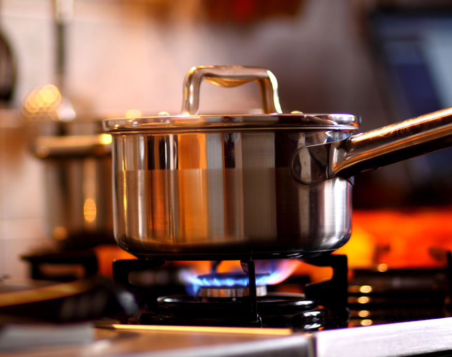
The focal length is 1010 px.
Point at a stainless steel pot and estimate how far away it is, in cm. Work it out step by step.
Position in the image: (77, 182)
Edge pixels: (69, 122), (85, 247)
Span in pixels = sqrt((85 - 69)**2 + (247 - 122)**2) = 126 px
Physical span ~ 14.3 cm
Depth = focal length * physical span / span in pixels = 1010 * 14.3 / 126 = 114.6 cm
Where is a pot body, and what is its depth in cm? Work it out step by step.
Position in the image: (226, 196)
Edge pixels: (114, 189), (349, 202)
Span in pixels = sqrt((349 - 114)**2 + (202 - 189)**2) = 235 px
Physical span ~ 15.3 cm
Depth = focal length * physical span / span in pixels = 1010 * 15.3 / 235 = 65.8 cm
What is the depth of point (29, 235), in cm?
138.1
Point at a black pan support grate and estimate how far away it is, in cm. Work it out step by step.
Position in the image: (313, 292)
Edge pixels: (113, 275), (346, 292)
Span in pixels = sqrt((346 - 113)**2 + (292 - 275)**2) = 234 px
Physical span ~ 16.7 cm
Depth = focal length * physical span / span in pixels = 1010 * 16.7 / 234 = 72.1 cm
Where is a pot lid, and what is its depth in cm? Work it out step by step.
Position in the image: (231, 119)
Edge pixels: (103, 123), (359, 117)
Span in pixels = sqrt((359 - 103)**2 + (123 - 117)**2) = 256 px
Physical span ~ 17.0 cm
Depth = focal length * physical span / span in pixels = 1010 * 17.0 / 256 = 67.1 cm
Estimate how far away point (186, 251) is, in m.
0.656
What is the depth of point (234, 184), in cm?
65.1
